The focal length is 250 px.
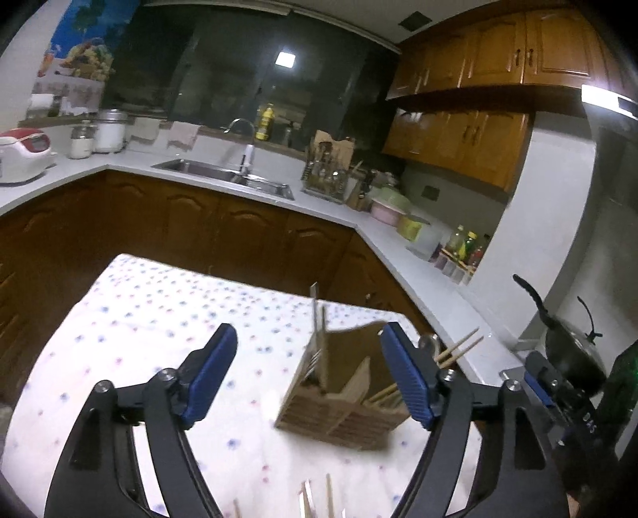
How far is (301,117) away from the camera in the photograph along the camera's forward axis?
1597 millimetres

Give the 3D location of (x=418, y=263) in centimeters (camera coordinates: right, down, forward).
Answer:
(49.5, 0.8, 102.4)

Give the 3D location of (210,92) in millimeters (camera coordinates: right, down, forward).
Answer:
(-723, -1266, 1410)

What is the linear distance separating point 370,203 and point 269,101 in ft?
3.50

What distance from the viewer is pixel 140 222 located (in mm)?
1098

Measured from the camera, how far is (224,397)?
29.4cm

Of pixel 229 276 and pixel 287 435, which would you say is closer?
pixel 287 435

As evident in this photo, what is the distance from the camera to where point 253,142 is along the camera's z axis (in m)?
1.47

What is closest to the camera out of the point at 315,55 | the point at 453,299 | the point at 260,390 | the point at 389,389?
the point at 389,389

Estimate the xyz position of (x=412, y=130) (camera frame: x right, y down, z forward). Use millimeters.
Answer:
(691, -866, 1344)

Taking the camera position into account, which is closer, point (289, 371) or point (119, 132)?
point (289, 371)

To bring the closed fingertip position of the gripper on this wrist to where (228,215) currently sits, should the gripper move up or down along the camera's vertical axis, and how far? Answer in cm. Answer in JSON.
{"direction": "up", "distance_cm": 26.6}

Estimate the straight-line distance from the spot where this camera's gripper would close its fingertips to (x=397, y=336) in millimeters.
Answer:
51

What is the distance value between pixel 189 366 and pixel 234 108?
1.90 m

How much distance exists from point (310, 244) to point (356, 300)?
39.6 cm

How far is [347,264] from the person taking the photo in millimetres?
1288

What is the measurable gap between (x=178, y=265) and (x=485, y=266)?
1.49m

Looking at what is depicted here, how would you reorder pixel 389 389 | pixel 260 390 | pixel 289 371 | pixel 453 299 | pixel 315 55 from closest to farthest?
pixel 389 389 → pixel 260 390 → pixel 289 371 → pixel 453 299 → pixel 315 55

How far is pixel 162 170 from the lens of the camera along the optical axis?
102.7 cm

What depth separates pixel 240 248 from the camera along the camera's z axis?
1.26 m

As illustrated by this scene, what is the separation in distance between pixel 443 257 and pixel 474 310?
0.35 m

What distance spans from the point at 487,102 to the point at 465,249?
2.463 ft

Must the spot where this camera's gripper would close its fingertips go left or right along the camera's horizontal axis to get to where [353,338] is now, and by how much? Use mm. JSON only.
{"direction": "right", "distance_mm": 54}

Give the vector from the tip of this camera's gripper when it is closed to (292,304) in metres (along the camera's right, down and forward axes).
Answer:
(-0.034, 0.062, 0.424)

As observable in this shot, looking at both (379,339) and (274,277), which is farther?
(274,277)

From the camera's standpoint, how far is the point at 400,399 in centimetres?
25.1

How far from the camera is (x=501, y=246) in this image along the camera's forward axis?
2.350ft
